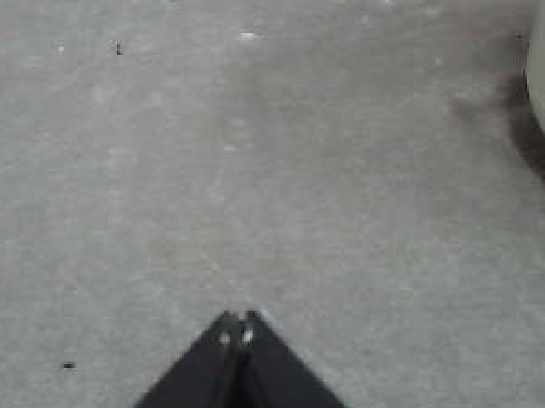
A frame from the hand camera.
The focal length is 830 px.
(1) depth from camera for pixel (203, 95)
(in centimeters) Just the number.
Solution: 43.4
(2) depth from camera for pixel (241, 301)
(in centimeters) Just the number.
Solution: 30.6
(3) depth from camera for pixel (358, 26)
(in centimeters) Just the number.
Solution: 50.8
(4) depth from camera for pixel (203, 397)
(in centimeters) Just the number.
Solution: 9.9
(5) depth from camera for pixel (15, 146)
(in centimeters) Just the number.
Solution: 39.1
